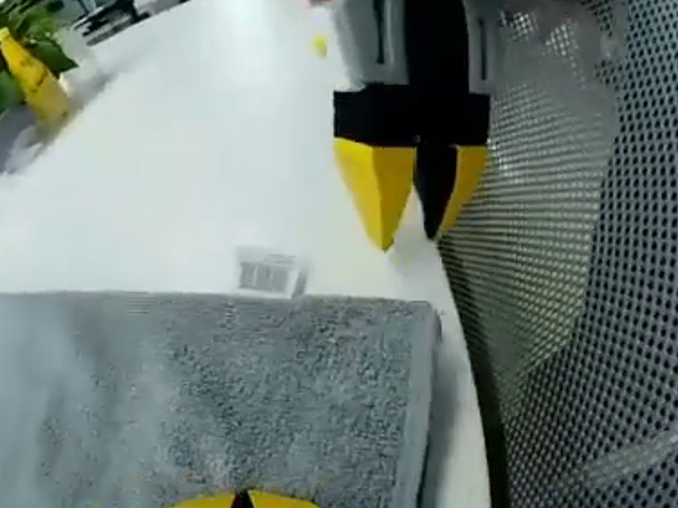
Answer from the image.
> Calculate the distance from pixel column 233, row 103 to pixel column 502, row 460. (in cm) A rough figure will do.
33cm
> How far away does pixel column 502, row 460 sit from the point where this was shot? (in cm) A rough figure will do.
11cm
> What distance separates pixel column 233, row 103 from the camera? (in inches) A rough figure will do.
13in
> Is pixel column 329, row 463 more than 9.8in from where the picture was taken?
no
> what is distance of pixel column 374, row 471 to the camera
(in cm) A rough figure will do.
11cm
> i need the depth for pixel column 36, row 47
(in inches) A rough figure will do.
17in
